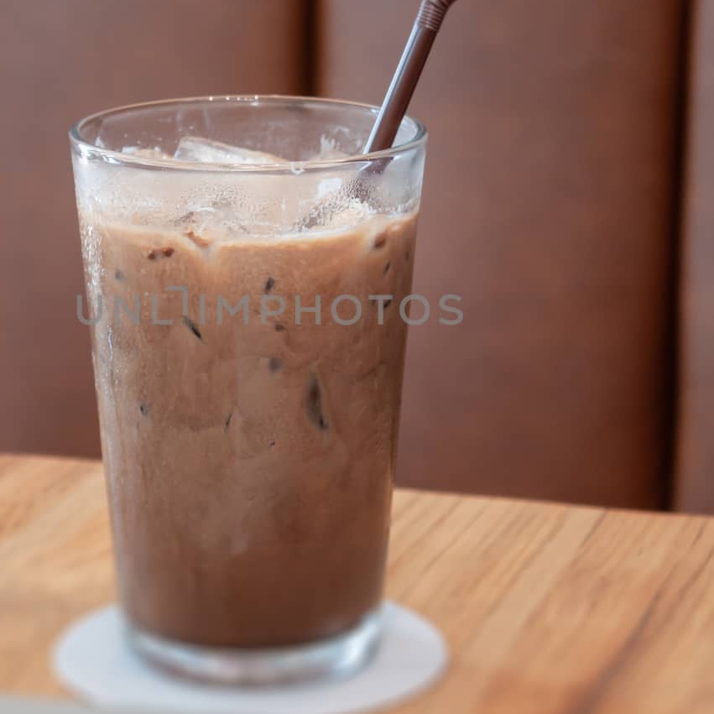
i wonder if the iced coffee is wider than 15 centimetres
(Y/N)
N
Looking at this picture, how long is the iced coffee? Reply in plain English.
The length of the iced coffee is about 13.8 centimetres.
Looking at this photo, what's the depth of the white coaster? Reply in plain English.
Measured from the camera, the white coaster is 57.0 centimetres away.
